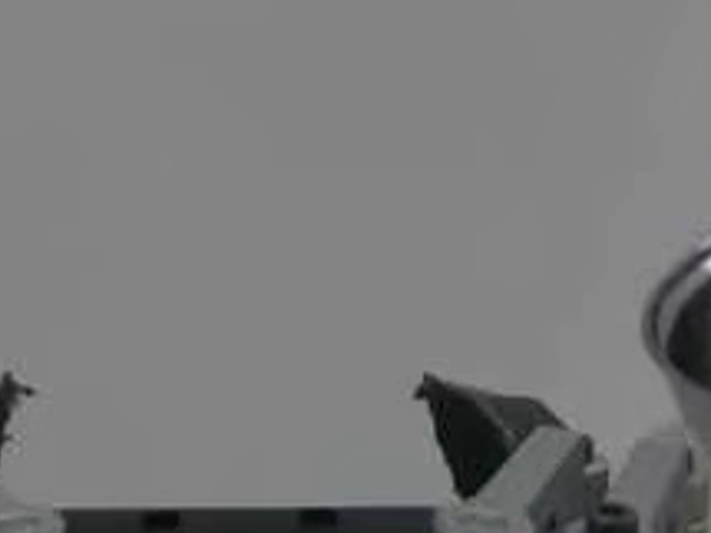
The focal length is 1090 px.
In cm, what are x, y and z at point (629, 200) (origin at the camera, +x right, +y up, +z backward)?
(15.8, 4.1, -68.0)

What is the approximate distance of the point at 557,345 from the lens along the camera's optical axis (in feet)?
2.29

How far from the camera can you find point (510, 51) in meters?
0.64

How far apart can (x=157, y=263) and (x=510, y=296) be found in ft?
0.70

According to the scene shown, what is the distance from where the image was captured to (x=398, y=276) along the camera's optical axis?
67.1 cm

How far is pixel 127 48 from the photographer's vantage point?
607mm

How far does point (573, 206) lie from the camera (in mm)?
676

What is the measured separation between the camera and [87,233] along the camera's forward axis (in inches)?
24.91

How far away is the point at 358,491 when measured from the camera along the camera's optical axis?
2.308ft

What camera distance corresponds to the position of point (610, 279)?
69.1 centimetres

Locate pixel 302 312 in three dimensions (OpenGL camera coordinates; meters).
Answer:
(-0.034, -0.027, -0.667)

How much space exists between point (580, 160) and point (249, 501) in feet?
0.94

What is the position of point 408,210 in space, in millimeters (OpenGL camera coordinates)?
(29, 35, -660)

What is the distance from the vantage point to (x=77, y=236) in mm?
632
